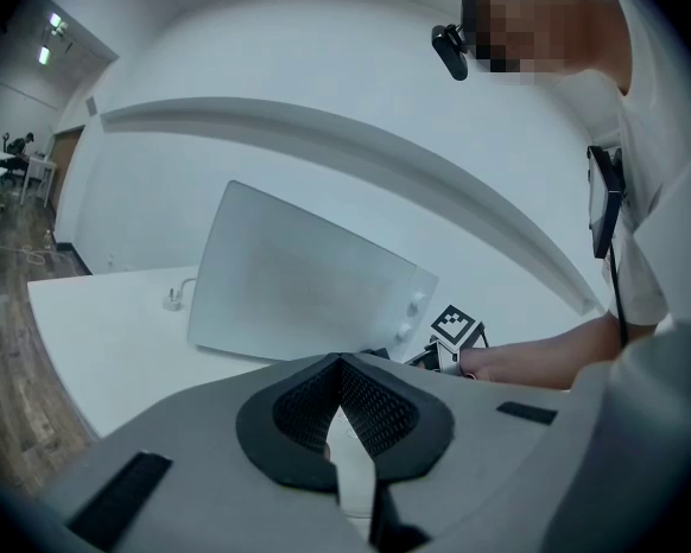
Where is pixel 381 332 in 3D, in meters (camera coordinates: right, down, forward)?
(0.076, 0.119, 0.365)

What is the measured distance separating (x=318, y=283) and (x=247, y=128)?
1.01 metres

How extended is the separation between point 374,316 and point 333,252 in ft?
0.51

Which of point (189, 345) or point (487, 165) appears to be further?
point (487, 165)

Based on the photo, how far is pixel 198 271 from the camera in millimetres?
196

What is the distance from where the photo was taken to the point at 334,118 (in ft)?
1.88

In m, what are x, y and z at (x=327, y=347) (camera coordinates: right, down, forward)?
(-0.033, 0.131, 0.319)

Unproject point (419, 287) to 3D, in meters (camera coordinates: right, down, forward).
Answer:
(0.164, 0.026, 0.381)

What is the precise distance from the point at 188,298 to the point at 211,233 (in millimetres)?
272

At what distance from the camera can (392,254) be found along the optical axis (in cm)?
32.5

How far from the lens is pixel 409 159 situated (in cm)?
68.9

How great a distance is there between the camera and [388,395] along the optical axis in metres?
0.07

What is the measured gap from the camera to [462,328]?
0.25 meters

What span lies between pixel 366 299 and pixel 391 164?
723 mm

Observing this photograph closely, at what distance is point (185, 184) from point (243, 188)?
102.1 centimetres

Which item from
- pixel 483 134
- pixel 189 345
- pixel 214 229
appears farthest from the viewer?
pixel 483 134

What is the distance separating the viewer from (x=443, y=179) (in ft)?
2.38

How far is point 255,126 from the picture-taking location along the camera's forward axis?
2.286ft

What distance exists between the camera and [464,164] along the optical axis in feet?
1.91

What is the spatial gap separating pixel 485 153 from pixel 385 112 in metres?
0.47

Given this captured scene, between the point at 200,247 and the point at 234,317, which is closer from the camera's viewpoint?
the point at 234,317

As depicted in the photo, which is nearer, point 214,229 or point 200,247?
point 214,229

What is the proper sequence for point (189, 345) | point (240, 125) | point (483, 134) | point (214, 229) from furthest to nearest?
point (240, 125), point (483, 134), point (189, 345), point (214, 229)
